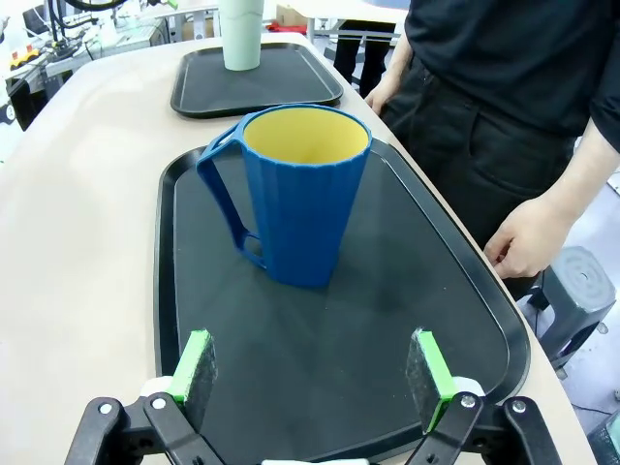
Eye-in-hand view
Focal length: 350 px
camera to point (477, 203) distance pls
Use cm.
40.2
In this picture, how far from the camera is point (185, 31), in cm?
246.8
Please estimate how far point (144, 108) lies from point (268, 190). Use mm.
421
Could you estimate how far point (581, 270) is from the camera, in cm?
86.1
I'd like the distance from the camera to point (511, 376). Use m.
0.215
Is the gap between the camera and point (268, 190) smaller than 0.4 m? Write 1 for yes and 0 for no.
1
